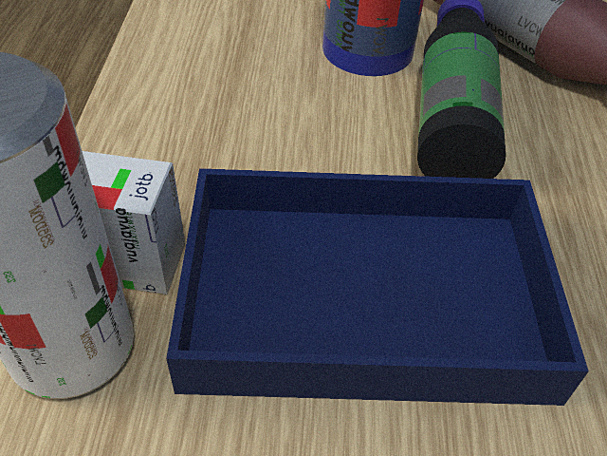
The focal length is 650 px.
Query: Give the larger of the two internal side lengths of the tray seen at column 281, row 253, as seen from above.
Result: 6.1 in
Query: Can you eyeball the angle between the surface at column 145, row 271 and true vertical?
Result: 0°
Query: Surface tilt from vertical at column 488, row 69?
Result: 59°
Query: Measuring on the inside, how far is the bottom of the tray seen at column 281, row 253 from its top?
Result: 1.0 in
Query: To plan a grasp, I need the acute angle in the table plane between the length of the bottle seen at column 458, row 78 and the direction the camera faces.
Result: 7°
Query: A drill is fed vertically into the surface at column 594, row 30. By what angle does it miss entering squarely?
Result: 41°
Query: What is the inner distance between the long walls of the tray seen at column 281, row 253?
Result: 3.9 in
